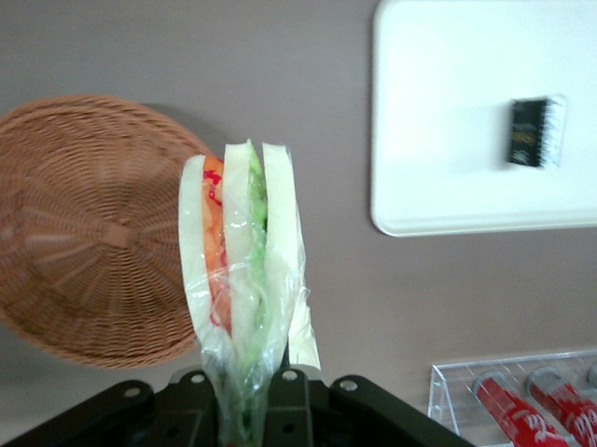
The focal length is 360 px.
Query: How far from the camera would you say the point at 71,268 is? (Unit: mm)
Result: It's 413 millimetres away.
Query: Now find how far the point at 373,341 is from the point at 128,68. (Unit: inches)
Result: Close to 17 inches.
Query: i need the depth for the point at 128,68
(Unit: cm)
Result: Depth: 37 centimetres.
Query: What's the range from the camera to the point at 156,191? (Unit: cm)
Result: Maybe 39 centimetres.
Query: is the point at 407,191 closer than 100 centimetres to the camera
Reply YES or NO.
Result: YES
